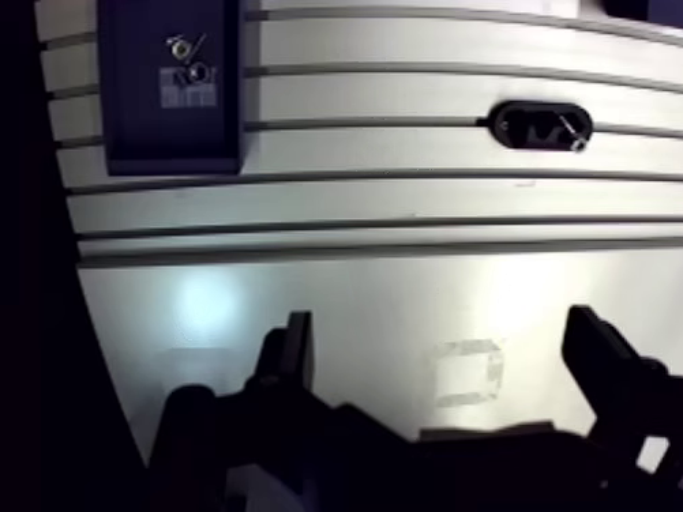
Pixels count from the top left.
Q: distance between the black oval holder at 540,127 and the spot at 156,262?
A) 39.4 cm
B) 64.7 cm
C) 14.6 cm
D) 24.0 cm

A) 39.4 cm

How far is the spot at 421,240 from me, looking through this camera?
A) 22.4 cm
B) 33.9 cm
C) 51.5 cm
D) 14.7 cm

C) 51.5 cm

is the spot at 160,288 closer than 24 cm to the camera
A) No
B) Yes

A) No

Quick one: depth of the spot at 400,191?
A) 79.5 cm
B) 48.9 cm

B) 48.9 cm

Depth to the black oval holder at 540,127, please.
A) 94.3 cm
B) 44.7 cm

B) 44.7 cm

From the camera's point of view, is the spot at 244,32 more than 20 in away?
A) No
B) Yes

A) No

